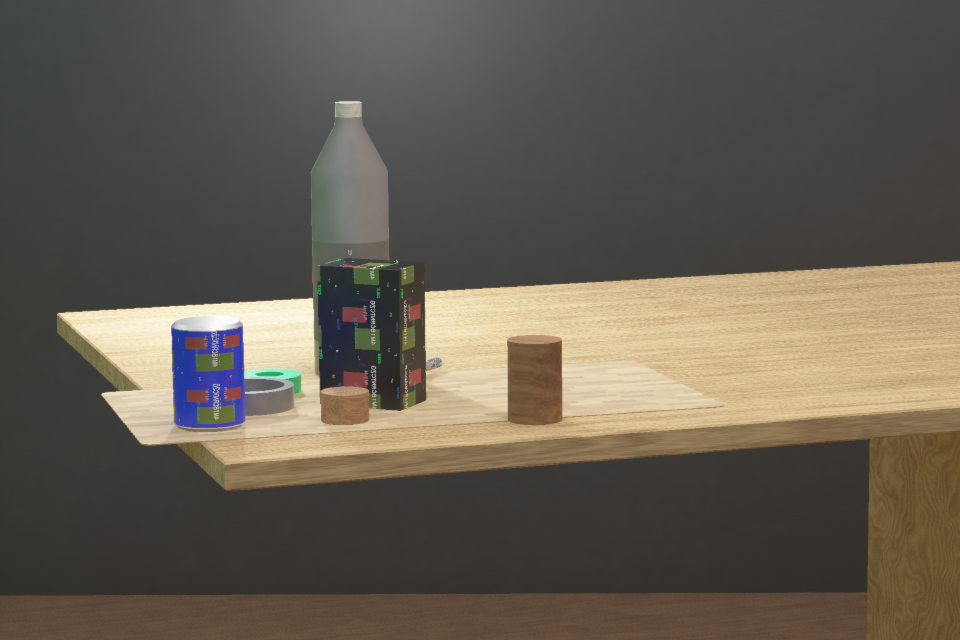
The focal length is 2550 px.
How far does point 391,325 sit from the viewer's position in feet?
8.879

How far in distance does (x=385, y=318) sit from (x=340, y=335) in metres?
0.058

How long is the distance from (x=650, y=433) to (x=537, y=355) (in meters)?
0.141

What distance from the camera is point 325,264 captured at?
273.7 centimetres

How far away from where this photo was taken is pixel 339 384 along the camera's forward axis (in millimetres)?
2743

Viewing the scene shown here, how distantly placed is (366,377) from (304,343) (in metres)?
0.439

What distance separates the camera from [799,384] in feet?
9.370

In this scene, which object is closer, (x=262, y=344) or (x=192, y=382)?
(x=192, y=382)

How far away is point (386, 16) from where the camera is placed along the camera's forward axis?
4999 millimetres

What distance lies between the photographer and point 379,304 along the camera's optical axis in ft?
8.886

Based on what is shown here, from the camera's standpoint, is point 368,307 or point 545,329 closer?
point 368,307

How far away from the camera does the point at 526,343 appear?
2.627 meters

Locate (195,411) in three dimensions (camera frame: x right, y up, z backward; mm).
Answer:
(-291, -93, -2609)

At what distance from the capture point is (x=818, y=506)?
514.0cm

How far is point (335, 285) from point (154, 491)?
2.512 metres

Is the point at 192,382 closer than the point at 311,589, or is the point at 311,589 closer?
the point at 192,382

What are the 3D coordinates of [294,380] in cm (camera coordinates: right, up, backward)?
(-20.4, -6.7, -281.6)

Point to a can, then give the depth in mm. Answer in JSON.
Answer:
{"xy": [208, 373], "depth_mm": 2602}
